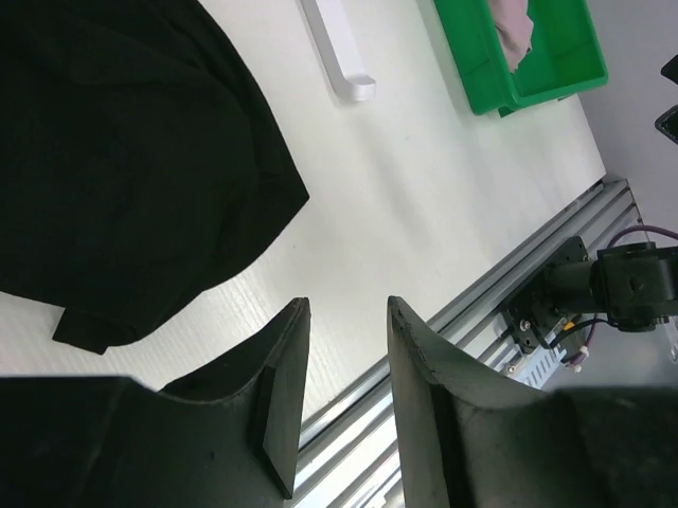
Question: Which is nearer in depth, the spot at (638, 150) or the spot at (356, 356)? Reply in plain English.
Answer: In the comparison between the spot at (638, 150) and the spot at (356, 356), the closer to the camera is the spot at (356, 356).

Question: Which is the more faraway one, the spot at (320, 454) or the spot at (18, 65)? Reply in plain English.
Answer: Of the pair the spot at (320, 454) and the spot at (18, 65), the one farther out is the spot at (320, 454).

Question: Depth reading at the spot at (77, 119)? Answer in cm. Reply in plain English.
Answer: The range from the camera to the spot at (77, 119) is 23.3 centimetres.

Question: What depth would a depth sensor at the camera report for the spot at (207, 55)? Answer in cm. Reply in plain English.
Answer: The range from the camera to the spot at (207, 55) is 28.9 centimetres.

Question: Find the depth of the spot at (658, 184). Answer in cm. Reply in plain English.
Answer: The camera is separated from the spot at (658, 184) by 65.9 centimetres.

